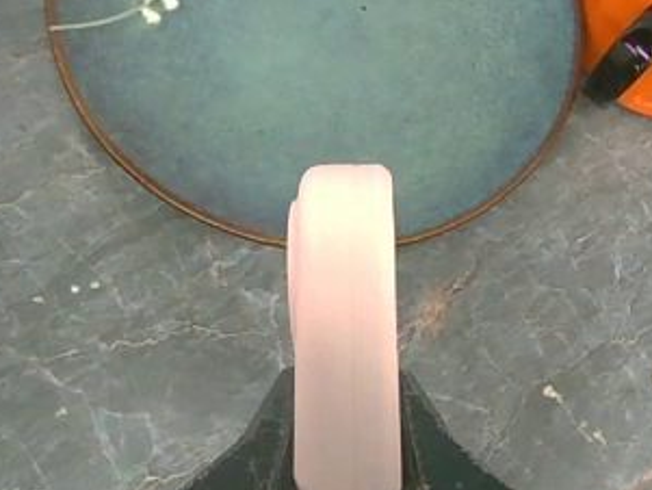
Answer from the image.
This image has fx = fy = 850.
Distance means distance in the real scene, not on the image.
the spot at pixel column 575, row 115–the spot at pixel column 570, row 241 distance: 2.3 in
the spot at pixel column 79, row 350 distance from the spot at pixel column 66, row 68: 4.0 in
closest to lens, the spot at pixel column 570, row 241 or the spot at pixel column 297, row 287: the spot at pixel column 297, row 287
